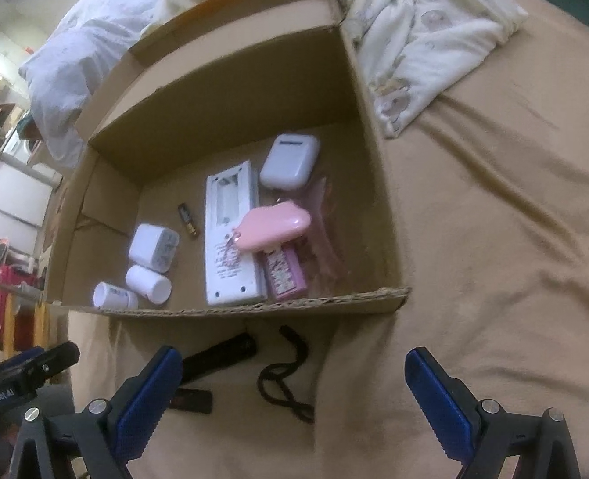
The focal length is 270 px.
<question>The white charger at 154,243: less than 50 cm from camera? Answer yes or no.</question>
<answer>Yes</answer>
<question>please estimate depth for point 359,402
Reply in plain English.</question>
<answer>14.7 cm, roughly.</answer>
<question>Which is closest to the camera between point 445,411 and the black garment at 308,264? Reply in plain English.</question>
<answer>The camera can't see the black garment from here.</answer>
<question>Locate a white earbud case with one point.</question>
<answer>290,162</answer>
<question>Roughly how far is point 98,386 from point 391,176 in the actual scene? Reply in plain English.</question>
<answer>About 36.3 cm, straight-line.</answer>
